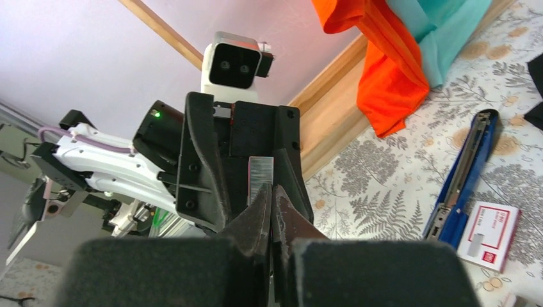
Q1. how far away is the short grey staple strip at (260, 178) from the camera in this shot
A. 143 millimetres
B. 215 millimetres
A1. A

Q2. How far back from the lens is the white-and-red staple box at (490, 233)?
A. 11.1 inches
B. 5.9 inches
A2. A

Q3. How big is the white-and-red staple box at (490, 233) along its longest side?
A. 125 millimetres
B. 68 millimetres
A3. B

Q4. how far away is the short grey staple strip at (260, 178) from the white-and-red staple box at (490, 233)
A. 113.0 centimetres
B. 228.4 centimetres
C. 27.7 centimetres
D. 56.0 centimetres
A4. C

